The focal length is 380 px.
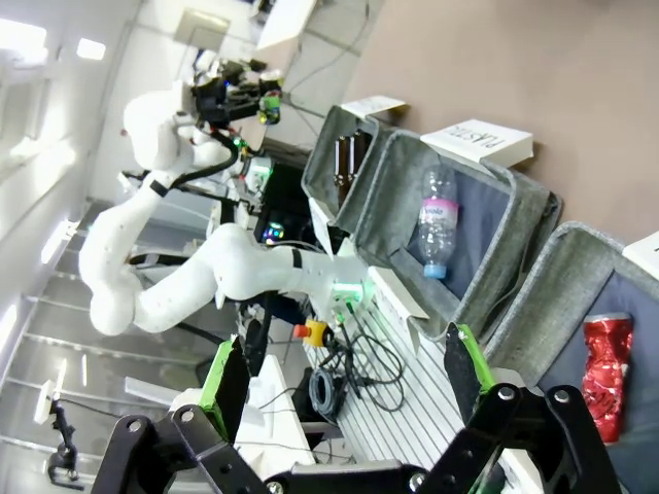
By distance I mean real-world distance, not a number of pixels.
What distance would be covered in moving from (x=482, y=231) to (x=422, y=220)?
0.344ft

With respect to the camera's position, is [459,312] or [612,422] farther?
[459,312]

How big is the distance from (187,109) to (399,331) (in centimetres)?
62.4

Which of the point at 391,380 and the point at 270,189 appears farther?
the point at 270,189

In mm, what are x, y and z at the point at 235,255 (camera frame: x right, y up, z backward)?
(-193, 6, -810)

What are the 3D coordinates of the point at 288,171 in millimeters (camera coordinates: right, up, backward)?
(-174, 444, -1877)

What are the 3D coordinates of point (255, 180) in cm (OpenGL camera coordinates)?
(-35.2, 40.8, -192.1)

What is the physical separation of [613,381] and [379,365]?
0.587m

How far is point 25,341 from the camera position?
2656 millimetres

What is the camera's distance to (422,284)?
0.540 meters

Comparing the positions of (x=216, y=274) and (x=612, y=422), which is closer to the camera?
(x=612, y=422)

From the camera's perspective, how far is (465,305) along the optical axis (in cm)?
37.1

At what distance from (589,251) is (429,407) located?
0.445 m

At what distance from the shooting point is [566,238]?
280mm

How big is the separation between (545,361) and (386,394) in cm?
46.7

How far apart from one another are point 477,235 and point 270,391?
32.73 inches

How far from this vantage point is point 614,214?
309 millimetres

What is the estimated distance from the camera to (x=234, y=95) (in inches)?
27.22

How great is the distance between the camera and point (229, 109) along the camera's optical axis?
68.9 centimetres

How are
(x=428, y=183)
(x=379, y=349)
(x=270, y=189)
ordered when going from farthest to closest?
1. (x=270, y=189)
2. (x=379, y=349)
3. (x=428, y=183)

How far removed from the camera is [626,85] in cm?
29.3

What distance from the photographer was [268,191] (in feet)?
6.357

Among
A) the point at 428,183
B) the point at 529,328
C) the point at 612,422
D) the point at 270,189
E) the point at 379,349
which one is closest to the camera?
the point at 612,422
